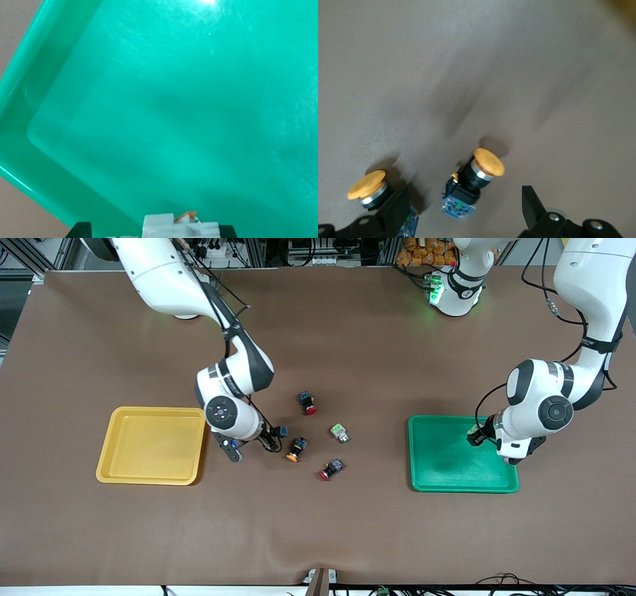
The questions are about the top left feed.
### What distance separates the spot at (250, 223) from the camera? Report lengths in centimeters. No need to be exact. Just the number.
22

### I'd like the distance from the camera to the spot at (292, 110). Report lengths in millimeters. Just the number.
193

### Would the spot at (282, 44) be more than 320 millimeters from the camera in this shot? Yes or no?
No.

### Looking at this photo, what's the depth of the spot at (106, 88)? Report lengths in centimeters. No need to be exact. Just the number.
22

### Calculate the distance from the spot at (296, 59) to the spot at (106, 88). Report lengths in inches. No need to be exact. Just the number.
5

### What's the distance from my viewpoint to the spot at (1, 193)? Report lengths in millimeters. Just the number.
257

